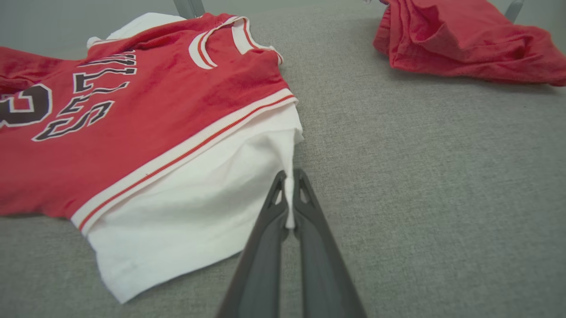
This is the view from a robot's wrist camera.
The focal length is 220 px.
Q: Estimate how far point (x=254, y=105) lies from point (x=186, y=130) in the physical scene. (Unit: cm)
A: 5.3 cm
Q: Compare the depth of point (x=444, y=263) and point (x=186, y=130); which is closer to the camera?
A: point (x=444, y=263)
Q: depth from camera for point (x=450, y=213)
(Unit: cm)
A: 12.1 cm
Q: In terms of distance from the camera, does point (x=131, y=288) exceed point (x=474, y=123)? Return a boolean.
A: false
Q: What depth would a depth sensor at the camera report for point (x=254, y=105), in cm?
A: 16.3 cm
